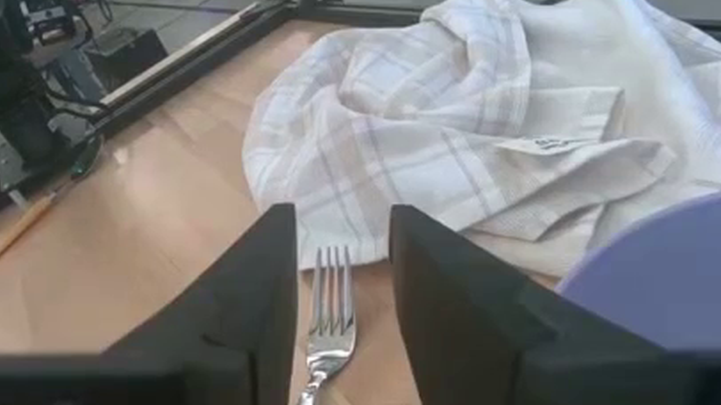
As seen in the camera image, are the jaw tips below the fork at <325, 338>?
No.

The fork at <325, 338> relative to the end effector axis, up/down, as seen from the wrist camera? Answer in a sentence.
In the wrist camera image, the vertical offset of the fork at <325, 338> from the gripper's pointing line is 14.8 centimeters down.

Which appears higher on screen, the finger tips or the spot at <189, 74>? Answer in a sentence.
The spot at <189, 74> is higher in the image.

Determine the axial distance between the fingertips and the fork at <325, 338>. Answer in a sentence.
For the fingertips to be even with the fork at <325, 338>, the arm must advance 15.1 centimeters.

